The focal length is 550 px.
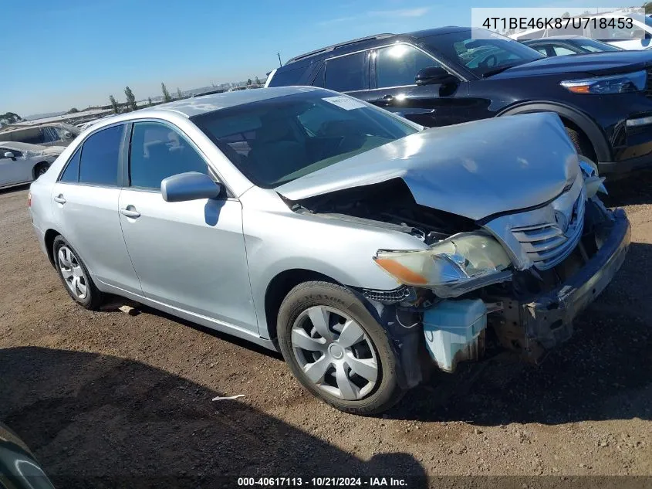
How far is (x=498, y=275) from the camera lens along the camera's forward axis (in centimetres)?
247

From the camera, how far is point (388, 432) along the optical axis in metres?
2.79

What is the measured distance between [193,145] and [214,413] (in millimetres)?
1631

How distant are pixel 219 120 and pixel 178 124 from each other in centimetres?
27

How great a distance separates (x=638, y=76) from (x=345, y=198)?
141 inches

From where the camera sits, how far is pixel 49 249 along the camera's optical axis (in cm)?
519

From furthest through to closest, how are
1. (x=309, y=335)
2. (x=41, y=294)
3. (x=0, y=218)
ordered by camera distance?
(x=0, y=218), (x=41, y=294), (x=309, y=335)

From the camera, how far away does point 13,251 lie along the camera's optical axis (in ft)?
26.0

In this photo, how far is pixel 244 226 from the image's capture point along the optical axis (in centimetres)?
303

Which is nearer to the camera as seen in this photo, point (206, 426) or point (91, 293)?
point (206, 426)

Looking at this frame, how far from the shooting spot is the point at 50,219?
15.9ft

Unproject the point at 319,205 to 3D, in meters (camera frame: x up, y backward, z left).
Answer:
(0.21, -2.96, 0.03)

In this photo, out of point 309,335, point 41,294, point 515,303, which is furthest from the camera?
point 41,294

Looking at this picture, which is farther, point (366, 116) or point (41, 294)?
point (41, 294)

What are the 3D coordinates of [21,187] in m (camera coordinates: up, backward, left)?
(1.74, -16.72, 9.26)

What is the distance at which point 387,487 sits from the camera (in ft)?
8.06

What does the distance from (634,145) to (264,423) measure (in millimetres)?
4083

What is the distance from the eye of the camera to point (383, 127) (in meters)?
3.99

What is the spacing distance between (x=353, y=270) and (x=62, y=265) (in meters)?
3.62

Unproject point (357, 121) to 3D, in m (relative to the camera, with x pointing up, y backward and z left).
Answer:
(0.89, -3.96, -0.23)

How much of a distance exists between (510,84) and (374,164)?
10.6ft

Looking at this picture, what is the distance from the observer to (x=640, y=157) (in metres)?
5.00

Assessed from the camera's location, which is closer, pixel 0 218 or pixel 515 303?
pixel 515 303
